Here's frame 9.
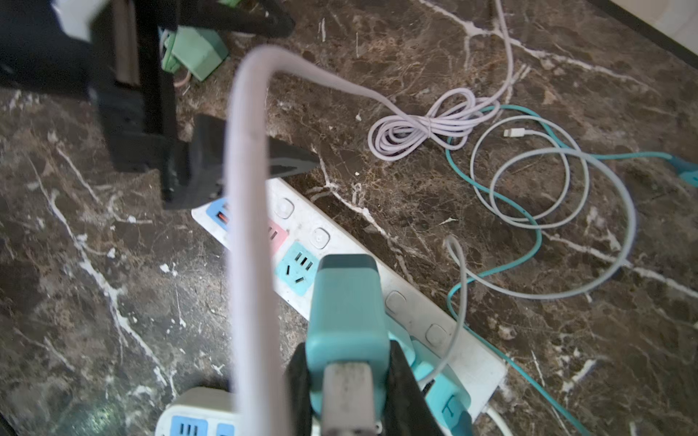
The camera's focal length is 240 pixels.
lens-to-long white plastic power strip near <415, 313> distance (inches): 8.2
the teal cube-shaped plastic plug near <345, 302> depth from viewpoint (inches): 3.4
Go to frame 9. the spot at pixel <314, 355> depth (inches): 2.9
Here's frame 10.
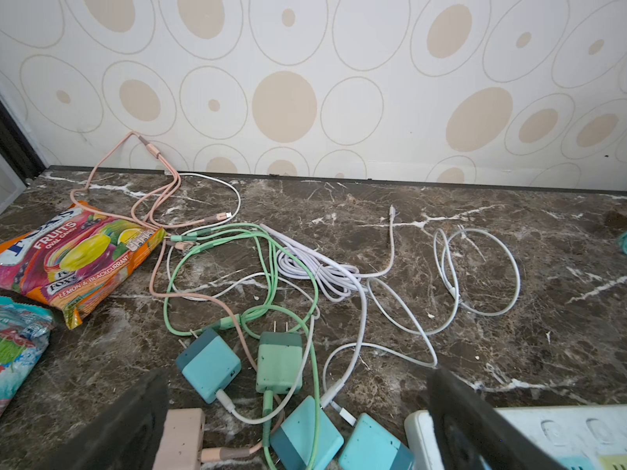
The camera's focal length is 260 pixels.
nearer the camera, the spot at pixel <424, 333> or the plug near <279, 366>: plug near <279, 366>
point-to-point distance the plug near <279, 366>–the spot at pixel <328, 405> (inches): 2.4
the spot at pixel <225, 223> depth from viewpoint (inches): 14.8
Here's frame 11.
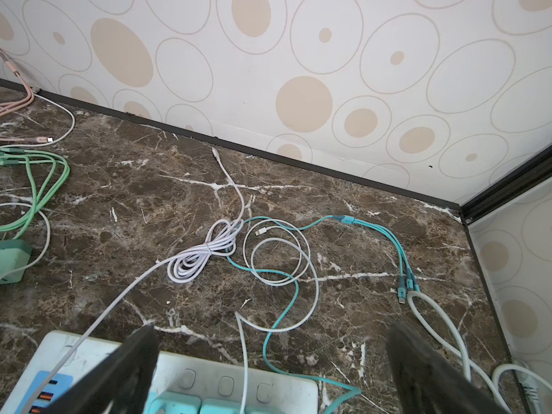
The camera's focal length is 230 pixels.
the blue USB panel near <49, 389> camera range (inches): 8.7
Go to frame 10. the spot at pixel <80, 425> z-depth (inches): 8.2
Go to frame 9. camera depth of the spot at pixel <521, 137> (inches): 9.7
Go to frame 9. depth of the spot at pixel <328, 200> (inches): 9.9
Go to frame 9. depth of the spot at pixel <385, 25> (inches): 10.5
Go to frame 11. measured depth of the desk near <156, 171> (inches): 16.0
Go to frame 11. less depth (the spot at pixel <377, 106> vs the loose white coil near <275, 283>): loose white coil near <275, 283>
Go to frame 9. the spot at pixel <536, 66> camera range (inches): 10.0
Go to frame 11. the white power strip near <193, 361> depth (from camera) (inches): 10.0
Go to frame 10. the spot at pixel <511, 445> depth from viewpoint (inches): 2.5
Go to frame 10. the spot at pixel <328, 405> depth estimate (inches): 9.6
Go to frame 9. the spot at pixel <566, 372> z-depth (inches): 8.8
